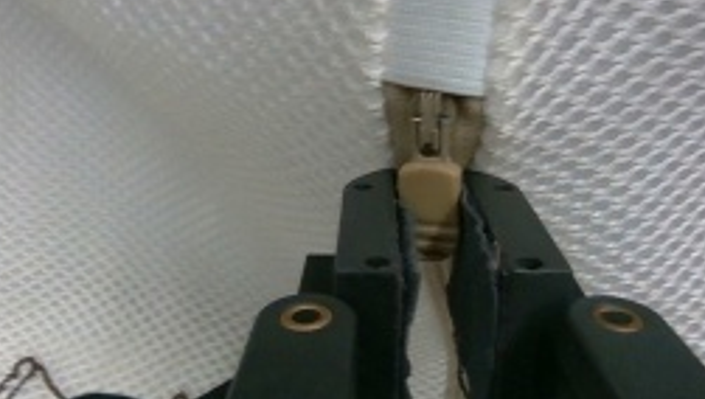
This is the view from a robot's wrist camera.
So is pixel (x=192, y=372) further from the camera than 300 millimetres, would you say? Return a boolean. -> False
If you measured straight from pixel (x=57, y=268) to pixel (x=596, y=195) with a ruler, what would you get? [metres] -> Looks like 0.176 metres.
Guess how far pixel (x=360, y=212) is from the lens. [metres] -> Around 0.095 metres.
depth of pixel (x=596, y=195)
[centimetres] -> Close to 12.6 centimetres.
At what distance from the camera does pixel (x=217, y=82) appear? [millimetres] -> Looks like 154 millimetres.
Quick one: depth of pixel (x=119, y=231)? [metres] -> Looks like 0.207 metres.
